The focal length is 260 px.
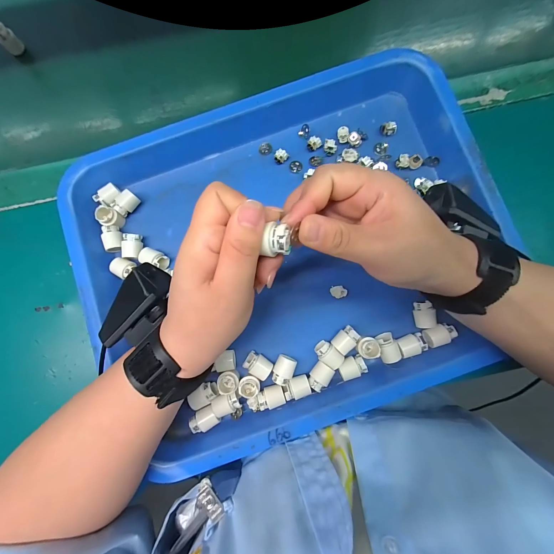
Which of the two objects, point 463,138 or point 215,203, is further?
point 463,138

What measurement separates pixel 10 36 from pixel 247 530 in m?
0.610

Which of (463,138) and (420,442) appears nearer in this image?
(420,442)

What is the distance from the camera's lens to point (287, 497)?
190 mm

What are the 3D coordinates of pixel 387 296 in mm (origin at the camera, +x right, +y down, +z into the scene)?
(117, 20, 277)

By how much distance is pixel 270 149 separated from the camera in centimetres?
31.3

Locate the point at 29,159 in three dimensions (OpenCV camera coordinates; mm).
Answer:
(-311, -148, 330)

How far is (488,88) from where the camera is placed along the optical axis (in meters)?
0.331

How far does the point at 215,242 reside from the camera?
149 mm

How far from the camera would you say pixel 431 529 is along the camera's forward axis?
16.1cm

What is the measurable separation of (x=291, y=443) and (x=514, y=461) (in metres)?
0.162

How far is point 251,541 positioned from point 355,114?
0.413 meters

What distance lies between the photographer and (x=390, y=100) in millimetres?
313

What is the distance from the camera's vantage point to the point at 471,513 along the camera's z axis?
0.159 meters

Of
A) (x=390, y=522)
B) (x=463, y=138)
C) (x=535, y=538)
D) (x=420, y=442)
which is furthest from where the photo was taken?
(x=463, y=138)

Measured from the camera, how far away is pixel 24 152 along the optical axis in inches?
12.85

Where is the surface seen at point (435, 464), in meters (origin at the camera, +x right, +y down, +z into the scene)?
(0.113, 0.134, 0.187)

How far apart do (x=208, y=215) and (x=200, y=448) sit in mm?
227

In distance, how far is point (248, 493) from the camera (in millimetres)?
205

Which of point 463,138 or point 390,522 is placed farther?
point 463,138

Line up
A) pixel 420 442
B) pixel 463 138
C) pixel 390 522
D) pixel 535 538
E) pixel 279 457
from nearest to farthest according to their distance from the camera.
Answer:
1. pixel 535 538
2. pixel 390 522
3. pixel 420 442
4. pixel 279 457
5. pixel 463 138

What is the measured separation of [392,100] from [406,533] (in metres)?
0.404

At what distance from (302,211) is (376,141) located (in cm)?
22.3
